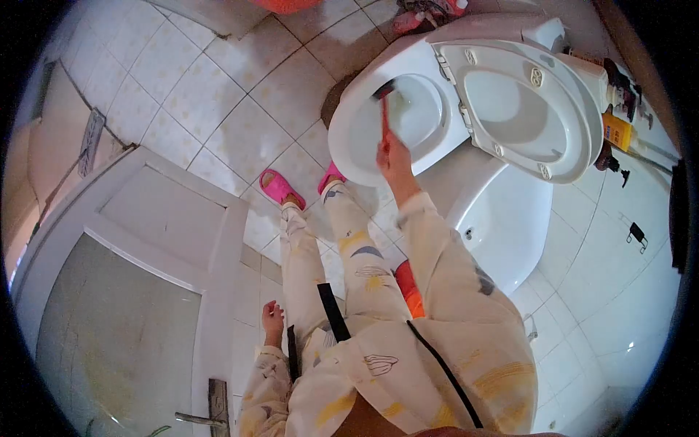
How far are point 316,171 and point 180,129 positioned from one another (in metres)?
0.68

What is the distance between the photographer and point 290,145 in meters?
0.93

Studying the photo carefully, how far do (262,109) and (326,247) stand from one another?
0.82 meters

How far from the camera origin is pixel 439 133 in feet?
2.18

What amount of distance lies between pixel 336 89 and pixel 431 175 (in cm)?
52.0

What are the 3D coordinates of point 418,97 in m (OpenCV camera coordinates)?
(0.252, -0.406, 0.664)

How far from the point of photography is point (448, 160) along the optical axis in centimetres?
68.0

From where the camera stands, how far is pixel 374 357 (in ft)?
0.79

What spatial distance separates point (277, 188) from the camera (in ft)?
3.30

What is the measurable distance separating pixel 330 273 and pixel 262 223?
483mm

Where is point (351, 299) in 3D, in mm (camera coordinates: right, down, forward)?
(18, 239, 609)

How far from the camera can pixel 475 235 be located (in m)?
1.40

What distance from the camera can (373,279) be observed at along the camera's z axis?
60.6cm

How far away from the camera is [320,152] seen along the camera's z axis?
969 mm

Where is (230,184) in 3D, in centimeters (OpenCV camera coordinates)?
(-53.2, -14.7, 92.9)

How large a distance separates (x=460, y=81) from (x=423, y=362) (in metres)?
0.62

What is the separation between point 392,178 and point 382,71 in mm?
292

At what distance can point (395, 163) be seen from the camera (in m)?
0.46
